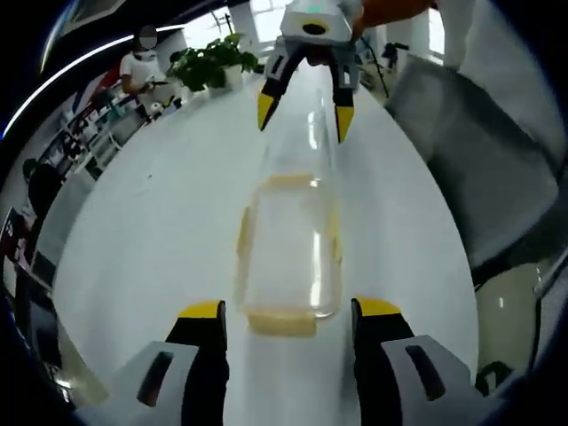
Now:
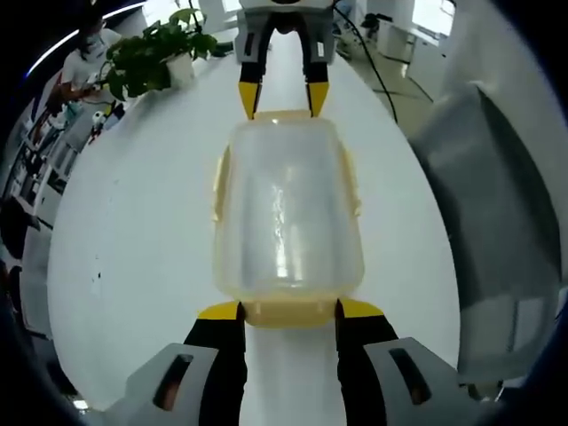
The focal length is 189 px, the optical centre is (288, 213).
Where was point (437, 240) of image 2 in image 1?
[400, 142]
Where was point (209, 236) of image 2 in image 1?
[249, 139]
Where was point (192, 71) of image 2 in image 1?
[240, 78]
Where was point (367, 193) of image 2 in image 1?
hidden
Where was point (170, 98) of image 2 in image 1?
[220, 98]
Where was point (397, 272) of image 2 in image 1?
[366, 150]
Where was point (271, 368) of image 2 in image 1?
[271, 194]
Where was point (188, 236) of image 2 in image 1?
[235, 141]
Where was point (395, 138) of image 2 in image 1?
[371, 105]
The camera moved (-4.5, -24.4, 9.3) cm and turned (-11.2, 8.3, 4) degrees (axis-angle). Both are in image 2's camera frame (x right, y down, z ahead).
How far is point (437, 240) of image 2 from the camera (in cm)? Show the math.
Same point in image 1: (400, 142)
Lens distortion: too large to triangulate
Estimated depth ≈ 19.8 cm
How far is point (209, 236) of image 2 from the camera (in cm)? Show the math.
Same point in image 1: (249, 139)
Lens distortion: too large to triangulate
Estimated depth ≈ 22.2 cm
